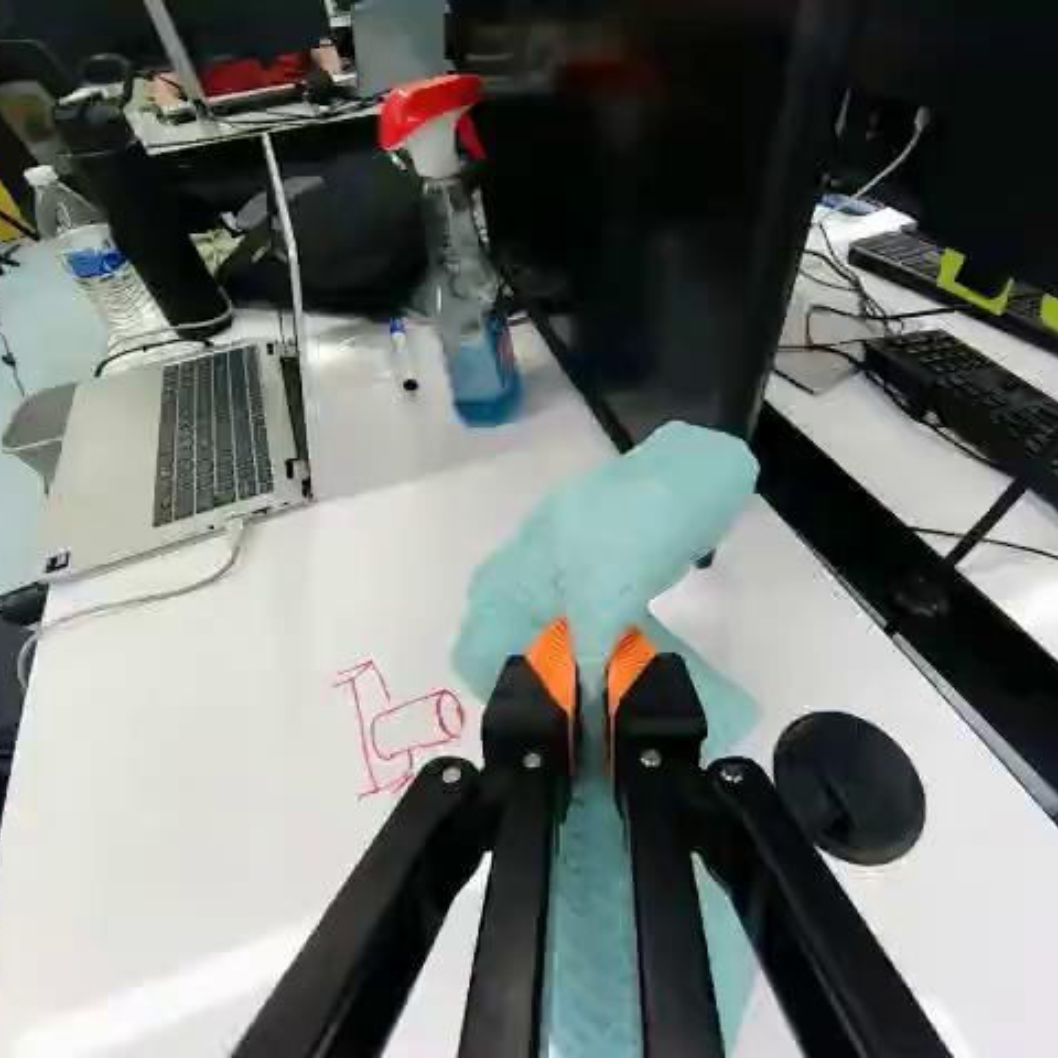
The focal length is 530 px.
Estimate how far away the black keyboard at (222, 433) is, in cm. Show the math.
Real size ≈ 10.8 cm
Edges: (158, 441), (266, 428)
Apparent size = sqrt((266 - 158)^2 + (441 - 428)^2) = 109 px
Depth = focal length * real size / apparent size = 530 * 10.8 / 109 = 52.5 cm
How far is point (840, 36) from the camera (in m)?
0.17
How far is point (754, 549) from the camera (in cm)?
44.1
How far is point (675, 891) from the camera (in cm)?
9.8
